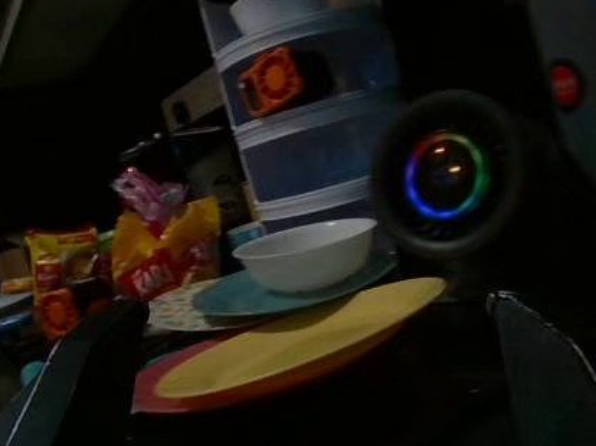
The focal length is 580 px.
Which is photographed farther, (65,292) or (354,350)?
(65,292)

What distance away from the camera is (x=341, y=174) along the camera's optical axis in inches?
24.95

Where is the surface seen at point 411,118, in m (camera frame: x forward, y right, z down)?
(0.500, 0.096, -0.090)

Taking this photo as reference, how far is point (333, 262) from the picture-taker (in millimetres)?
533

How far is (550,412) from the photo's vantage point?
0.089 m

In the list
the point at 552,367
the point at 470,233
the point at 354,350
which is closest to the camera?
the point at 552,367

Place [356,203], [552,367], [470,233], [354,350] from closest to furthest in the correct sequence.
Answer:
[552,367], [354,350], [470,233], [356,203]

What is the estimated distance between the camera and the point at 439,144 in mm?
492

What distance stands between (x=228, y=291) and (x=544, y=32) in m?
0.383

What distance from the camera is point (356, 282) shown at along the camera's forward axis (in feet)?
1.786

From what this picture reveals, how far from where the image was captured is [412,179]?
507mm

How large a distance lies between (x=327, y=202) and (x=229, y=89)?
0.589ft

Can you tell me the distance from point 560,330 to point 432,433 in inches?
10.26

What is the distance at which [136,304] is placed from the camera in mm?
99

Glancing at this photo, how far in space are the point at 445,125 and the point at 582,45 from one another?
125mm

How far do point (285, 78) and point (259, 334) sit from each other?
291mm

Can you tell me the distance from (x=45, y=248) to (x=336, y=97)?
898mm

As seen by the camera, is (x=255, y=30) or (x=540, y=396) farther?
(x=255, y=30)

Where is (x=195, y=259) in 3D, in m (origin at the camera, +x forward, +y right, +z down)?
(0.783, -0.140, 0.049)

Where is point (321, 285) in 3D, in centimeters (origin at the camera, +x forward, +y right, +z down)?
(54.2, 2.2, 5.8)

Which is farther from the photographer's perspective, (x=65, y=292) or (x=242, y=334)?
(x=65, y=292)

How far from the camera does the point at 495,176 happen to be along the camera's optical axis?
0.459 m

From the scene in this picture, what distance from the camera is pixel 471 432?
0.317 metres
